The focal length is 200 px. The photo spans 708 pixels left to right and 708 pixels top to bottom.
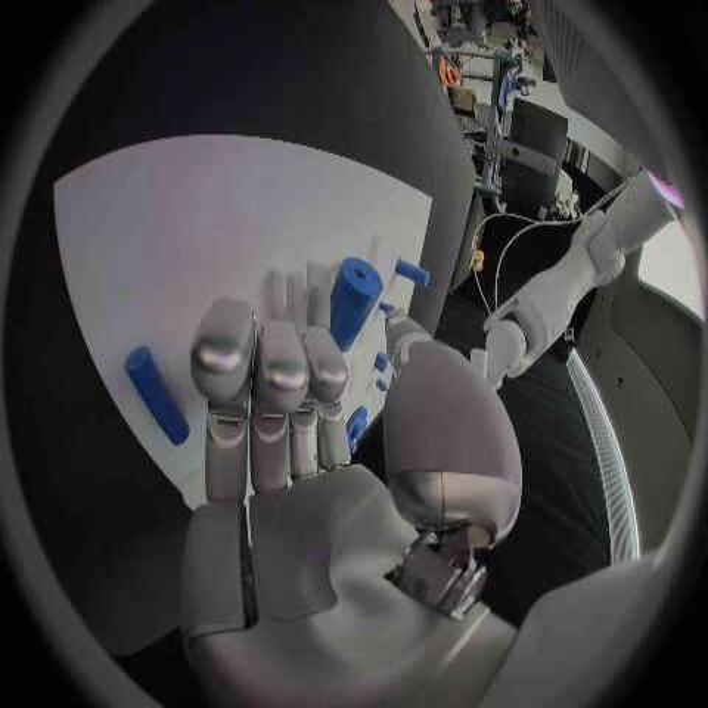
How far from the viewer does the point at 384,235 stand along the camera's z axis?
20.5 centimetres

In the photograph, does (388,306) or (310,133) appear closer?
(310,133)

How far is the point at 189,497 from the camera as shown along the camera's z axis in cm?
11.8

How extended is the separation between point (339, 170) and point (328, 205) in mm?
26

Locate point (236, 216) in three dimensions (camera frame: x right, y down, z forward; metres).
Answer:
(-0.063, -0.061, 0.090)

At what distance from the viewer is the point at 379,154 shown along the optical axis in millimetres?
155

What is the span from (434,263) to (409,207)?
0.20 metres

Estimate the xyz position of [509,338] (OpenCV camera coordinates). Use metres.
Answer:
(0.284, -0.020, 0.286)

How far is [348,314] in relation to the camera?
15.4cm

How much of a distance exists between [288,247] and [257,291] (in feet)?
0.10

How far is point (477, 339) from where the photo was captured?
1.70 metres

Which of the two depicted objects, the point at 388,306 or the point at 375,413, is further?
the point at 375,413

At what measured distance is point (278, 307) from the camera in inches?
5.38

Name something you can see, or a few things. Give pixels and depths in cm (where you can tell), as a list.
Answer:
- blue peg [154, 393]
- cylinder [353, 300]: 14.6 cm

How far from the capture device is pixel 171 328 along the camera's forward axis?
0.08 metres

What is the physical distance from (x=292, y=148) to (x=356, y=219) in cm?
7.9

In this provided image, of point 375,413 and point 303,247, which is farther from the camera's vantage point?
point 375,413

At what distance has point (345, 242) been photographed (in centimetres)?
16.6
